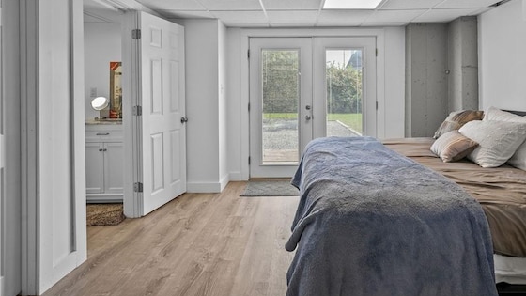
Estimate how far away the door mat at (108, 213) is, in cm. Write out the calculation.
Opposite edges: (86, 216), (124, 216)
Physical span ≈ 38.3 cm
Span in the image = 124 - 86 = 38 px
Focal length ≈ 380 px
Distance = focal length · physical span / span in the image = 380 · 38.3 / 38 = 383.0 cm
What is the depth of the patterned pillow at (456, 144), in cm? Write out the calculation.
Opposite edges: (439, 136), (466, 156)
Physical span ≈ 24.4 cm
Span in the image = √((466 - 439)² + (156 - 136)²) = 34 px
Distance = focal length · physical span / span in the image = 380 · 24.4 / 34 = 272.7 cm
